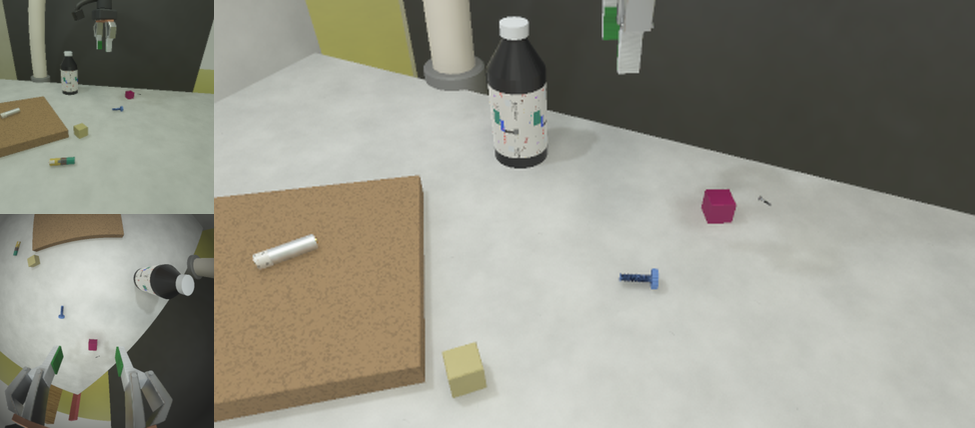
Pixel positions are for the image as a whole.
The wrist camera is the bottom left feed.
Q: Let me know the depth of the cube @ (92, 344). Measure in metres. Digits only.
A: 0.299
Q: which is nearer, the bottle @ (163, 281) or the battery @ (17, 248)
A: bottle
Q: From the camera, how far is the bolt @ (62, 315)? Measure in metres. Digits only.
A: 0.270
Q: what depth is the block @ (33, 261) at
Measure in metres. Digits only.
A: 0.186
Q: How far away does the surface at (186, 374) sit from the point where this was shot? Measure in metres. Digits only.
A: 0.287
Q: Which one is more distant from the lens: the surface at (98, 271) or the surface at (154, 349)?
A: surface at (154, 349)
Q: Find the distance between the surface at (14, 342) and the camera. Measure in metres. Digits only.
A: 0.317
